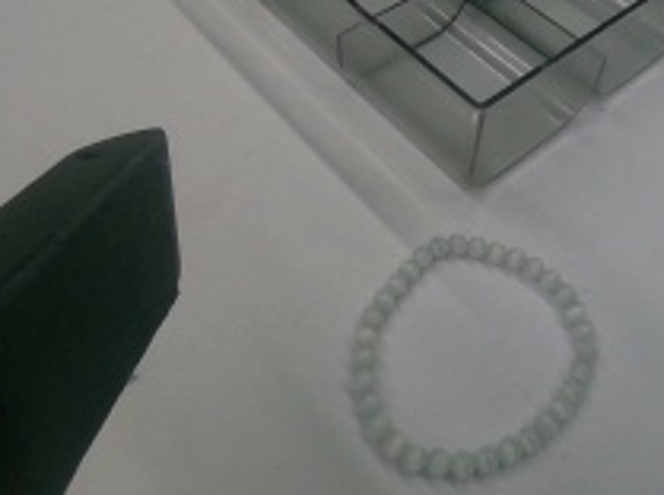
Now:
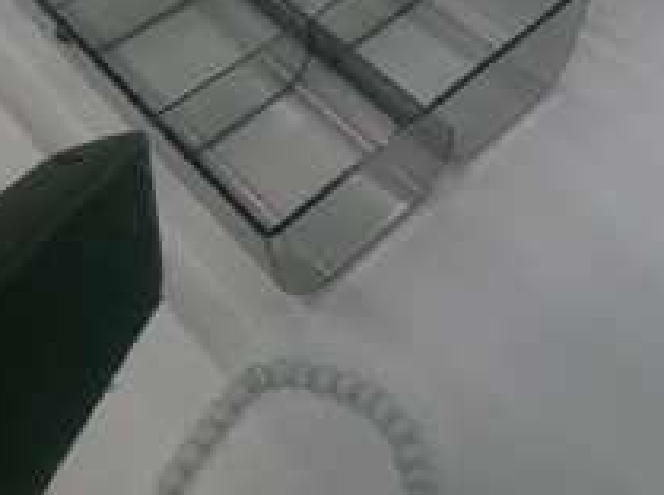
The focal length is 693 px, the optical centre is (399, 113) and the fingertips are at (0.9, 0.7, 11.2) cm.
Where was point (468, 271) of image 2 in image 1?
[611, 184]
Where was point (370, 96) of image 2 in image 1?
[520, 36]
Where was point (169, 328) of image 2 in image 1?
[355, 209]
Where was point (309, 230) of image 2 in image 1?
[499, 118]
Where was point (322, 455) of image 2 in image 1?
[497, 312]
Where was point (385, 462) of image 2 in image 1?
[551, 322]
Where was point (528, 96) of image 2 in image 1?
[653, 52]
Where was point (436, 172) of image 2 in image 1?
[581, 103]
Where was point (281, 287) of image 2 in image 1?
[456, 178]
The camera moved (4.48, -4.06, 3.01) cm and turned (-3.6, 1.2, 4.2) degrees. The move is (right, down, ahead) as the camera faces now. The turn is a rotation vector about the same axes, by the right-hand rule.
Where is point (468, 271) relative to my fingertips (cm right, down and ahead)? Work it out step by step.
Same point in image 1: (611, 184)
Lens distortion: small
Corrected for the turn = (611, 184) rotated by (3.6, -1.2, -4.2) degrees = (597, 125)
Parallax in y = 125 − 271 = -146 px
Pixels from centre = 125 − 113 = 12 px
Depth = (focal length × move down − pixels from centre × move ahead) / parallax = (693 × (-4.06) − 12 × 3.01) / (-146) = (-2813.58 − 36.12) / (-146) = -2849.7 / (-146) = 19.5 cm
Right of the camera = (x − centre x) × depth / focal length = (468 − 399) × 19.5 / 693 = 1.9 cm
Down from the camera = (y − centre y) × depth / focal length = (271 − 113) × 19.5 / 693 = 4.4 cm
From the fingertips = (right, down, depth) − fingertips = (1.9, 4.4, 19.5) − (0.9, 0.7, 11.2) = (1.0, 3.7, 8.3) cm
Between the fingers? no
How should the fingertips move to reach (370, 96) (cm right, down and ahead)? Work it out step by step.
Same point in image 1: (520, 36)
Lens distortion: small
Corrected for the turn = (520, 36) rotated by (3.6, -1.2, -4.2) degrees = (499, -16)
Parallax in x = 499 − 370 = 129 px
Pixels from centre = 499 − 399 = 100 px
Depth = (focal length × move right − pixels from centre × move ahead) / parallax = (693 × 4.48 − 100 × 3.01) / 129 = (3104.64 − 301) / 129 = 2803.64 / 129 = 21.7 cm
Right of the camera = (x − centre x) × depth / focal length = (370 − 399) × 21.7 / 693 = -0.9 cm
Down from the camera = (y − centre y) × depth / focal length = (96 − 113) × 21.7 / 693 = -0.5 cm
From the fingertips = (right, down, depth) − fingertips = (-0.9, -0.5, 21.7) − (0.9, 0.7, 11.2) = (-1.8, -1.2, 10.5) cm
Between the fingers? no
